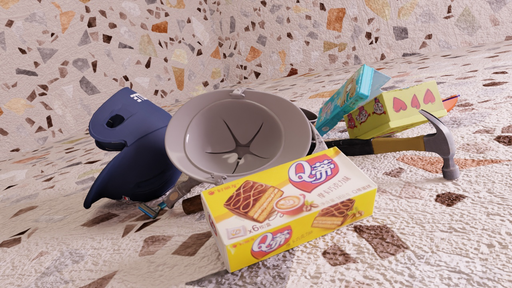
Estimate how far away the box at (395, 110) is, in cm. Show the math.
Endpoints: (345, 123), (441, 98)
True size ~ 21.1 cm
Size in pixels = sqrt((441 - 345)**2 + (123 - 98)**2) = 99 px
Focal length ~ 370 px
Distance from the camera = focal length * true size / size in pixels = 370 * 21.1 / 99 = 78.9 cm
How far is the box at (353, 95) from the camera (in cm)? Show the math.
Endpoints: (380, 72), (319, 134)
True size ~ 22.5 cm
Size in pixels = sqrt((380 - 319)**2 + (134 - 72)**2) = 87 px
Distance from the camera = focal length * true size / size in pixels = 370 * 22.5 / 87 = 95.7 cm
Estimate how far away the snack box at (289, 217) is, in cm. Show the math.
Endpoints: (215, 243), (372, 180)
True size ~ 24.6 cm
Size in pixels = sqrt((372 - 215)**2 + (243 - 180)**2) = 169 px
Distance from the camera = focal length * true size / size in pixels = 370 * 24.6 / 169 = 53.9 cm
